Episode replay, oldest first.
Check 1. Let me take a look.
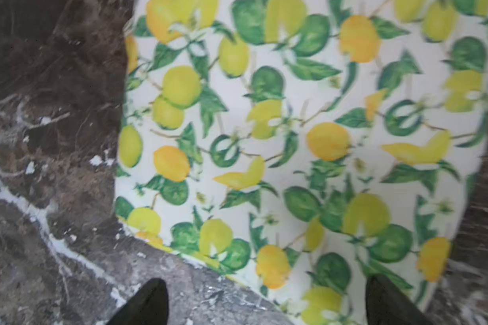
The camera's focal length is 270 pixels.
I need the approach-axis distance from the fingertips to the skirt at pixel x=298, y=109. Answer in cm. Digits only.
8.0
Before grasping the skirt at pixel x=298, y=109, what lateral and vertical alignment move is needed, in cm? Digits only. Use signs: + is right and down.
1.9, -3.4
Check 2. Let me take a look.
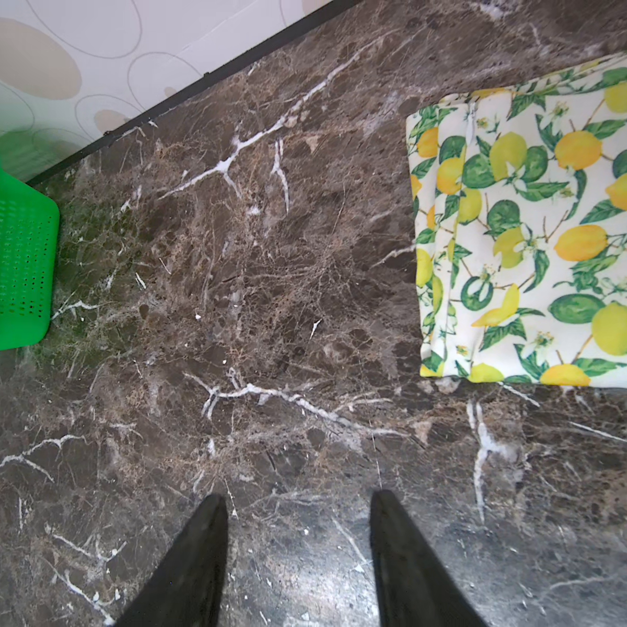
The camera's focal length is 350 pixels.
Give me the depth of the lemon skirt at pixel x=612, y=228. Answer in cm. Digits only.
19.7
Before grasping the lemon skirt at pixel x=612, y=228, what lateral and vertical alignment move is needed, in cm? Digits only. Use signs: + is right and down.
17.8, -3.8
